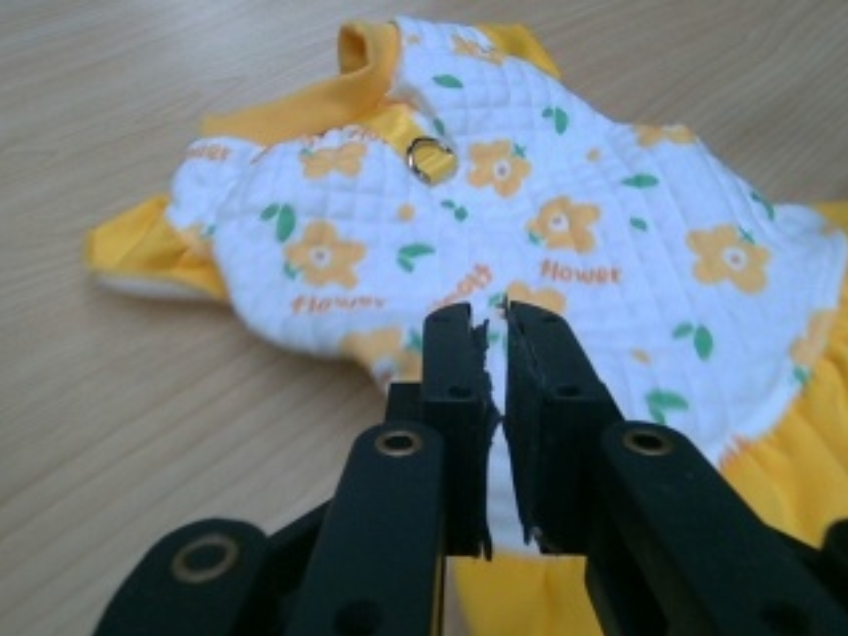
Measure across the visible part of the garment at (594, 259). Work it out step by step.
True size ≈ 25.4 cm
Opposite edges: (211, 117), (839, 350)
Apparent size = √((839 − 211)² + (350 − 117)²) = 670 px
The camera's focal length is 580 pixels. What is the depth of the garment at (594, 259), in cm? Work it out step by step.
Distance = focal length × true size / apparent size = 580 × 25.4 / 670 = 22.0 cm
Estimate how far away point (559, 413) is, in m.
0.077
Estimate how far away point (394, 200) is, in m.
0.221
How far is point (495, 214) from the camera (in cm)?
23.0
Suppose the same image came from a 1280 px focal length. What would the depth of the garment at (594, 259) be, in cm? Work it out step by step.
Distance = focal length × true size / apparent size = 1280 × 25.4 / 670 = 48.5 cm
